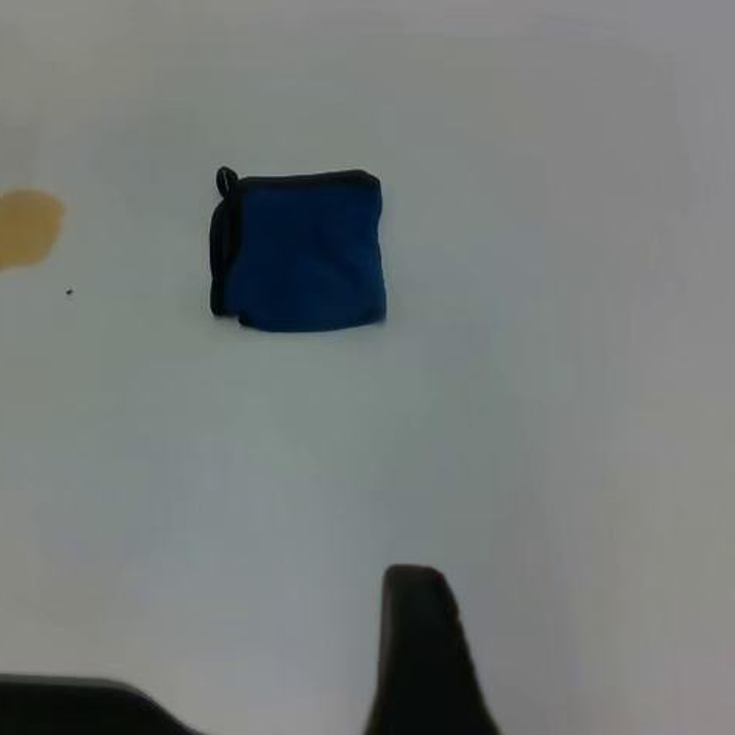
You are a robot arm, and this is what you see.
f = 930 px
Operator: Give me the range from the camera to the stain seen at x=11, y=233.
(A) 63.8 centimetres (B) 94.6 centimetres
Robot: (A)
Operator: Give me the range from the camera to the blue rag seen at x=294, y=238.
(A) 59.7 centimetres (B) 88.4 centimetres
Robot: (A)
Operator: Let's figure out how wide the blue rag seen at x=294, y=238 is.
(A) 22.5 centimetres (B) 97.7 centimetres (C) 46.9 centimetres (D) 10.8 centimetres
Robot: (D)
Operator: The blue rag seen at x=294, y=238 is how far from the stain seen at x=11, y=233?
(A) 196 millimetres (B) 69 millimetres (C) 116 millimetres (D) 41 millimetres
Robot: (A)
